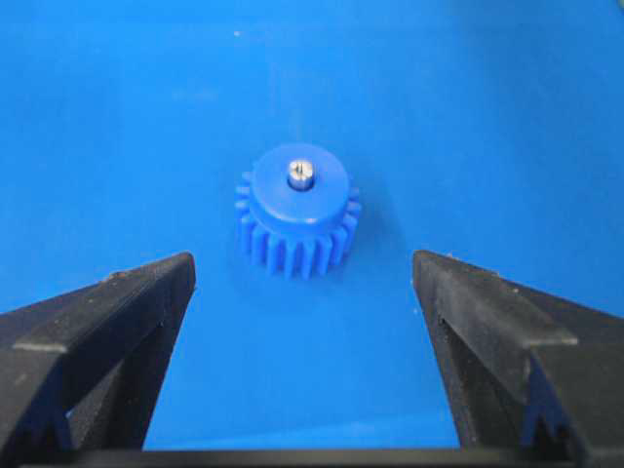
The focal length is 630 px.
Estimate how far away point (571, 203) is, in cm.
37.2
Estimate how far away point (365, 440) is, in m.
0.286
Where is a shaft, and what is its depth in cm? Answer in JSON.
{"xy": [298, 174], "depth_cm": 30.7}
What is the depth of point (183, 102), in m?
0.387
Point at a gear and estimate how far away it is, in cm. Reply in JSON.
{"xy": [296, 214], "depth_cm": 29.9}
